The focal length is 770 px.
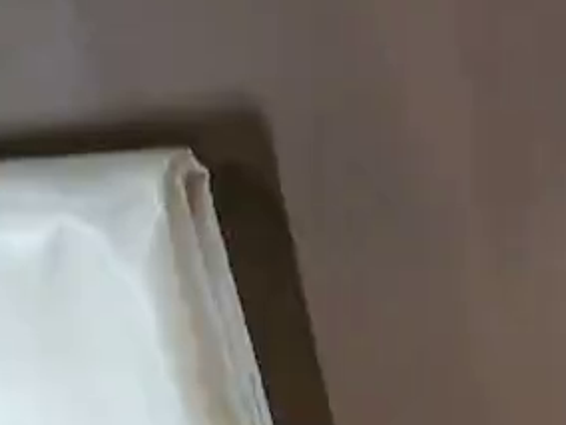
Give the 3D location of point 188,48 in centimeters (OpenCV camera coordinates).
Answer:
(-2.5, -4.3, 20.8)

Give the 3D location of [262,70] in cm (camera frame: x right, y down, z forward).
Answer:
(-0.5, -3.7, 20.4)

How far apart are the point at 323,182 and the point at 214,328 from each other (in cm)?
5.4

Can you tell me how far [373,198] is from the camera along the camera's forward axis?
0.211 m

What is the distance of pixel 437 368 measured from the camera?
0.231 metres

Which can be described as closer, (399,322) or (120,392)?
(399,322)

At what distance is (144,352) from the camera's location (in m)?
0.237

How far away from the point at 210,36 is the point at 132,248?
6.0 cm

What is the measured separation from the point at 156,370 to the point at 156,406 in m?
0.018

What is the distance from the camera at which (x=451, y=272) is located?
214mm

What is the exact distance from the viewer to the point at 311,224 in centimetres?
22.2

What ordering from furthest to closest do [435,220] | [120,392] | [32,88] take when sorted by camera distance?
[120,392], [32,88], [435,220]

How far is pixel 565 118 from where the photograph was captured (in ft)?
0.607

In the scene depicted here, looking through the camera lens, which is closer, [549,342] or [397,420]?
[549,342]

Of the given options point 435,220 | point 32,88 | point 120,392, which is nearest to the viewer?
point 435,220

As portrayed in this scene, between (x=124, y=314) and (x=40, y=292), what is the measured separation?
0.032 metres

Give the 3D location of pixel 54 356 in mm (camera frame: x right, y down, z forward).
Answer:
(-76, 48, 260)

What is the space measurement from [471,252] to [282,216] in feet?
0.179

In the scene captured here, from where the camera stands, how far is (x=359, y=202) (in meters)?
0.213

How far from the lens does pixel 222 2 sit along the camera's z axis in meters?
0.198

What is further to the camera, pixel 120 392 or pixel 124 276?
pixel 120 392

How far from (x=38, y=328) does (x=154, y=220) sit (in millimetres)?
76

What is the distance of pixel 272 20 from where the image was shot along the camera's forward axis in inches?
7.75
